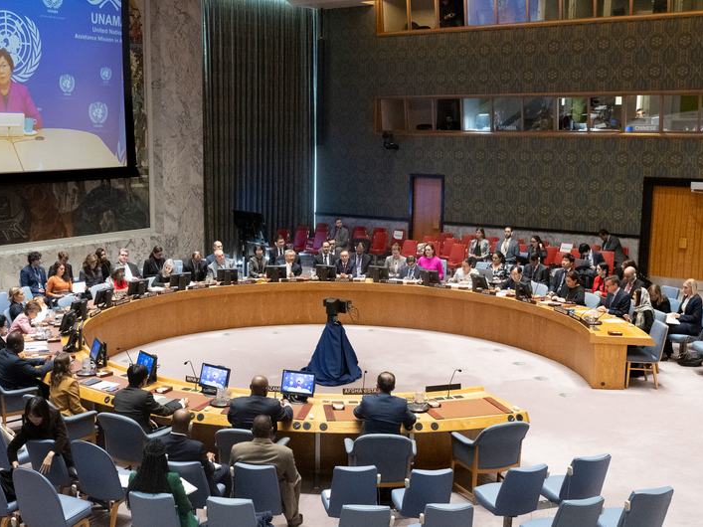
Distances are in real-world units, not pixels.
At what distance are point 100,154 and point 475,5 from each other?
8.56m

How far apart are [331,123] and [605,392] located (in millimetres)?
12319

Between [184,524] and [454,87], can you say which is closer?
[184,524]

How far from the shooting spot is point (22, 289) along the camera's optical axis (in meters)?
11.1

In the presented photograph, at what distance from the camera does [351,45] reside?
20.6 meters

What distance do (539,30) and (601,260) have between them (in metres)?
5.07

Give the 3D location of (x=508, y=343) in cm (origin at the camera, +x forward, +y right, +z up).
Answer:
(1303, 229, -117)

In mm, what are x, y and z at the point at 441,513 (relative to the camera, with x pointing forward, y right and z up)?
(5439, 552, -1530)

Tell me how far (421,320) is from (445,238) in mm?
5322

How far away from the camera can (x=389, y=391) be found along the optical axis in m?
7.24

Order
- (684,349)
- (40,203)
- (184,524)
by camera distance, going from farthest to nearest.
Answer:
(40,203) → (684,349) → (184,524)

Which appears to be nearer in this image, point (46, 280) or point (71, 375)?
point (71, 375)

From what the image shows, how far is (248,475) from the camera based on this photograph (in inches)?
242

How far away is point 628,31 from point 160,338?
1076 cm

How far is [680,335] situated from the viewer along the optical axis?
11.8 metres

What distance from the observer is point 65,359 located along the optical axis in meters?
7.61

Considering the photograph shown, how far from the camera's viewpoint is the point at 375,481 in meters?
6.18

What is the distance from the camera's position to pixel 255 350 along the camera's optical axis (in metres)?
12.5

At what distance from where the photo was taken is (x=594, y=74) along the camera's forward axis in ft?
58.2

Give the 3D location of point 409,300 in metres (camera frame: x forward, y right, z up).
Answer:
(13.98, 0.90, -0.59)

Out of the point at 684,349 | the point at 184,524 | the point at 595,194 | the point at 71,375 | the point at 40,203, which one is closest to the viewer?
the point at 184,524

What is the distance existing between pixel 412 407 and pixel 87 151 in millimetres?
9745

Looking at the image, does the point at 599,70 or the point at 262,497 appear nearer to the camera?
the point at 262,497
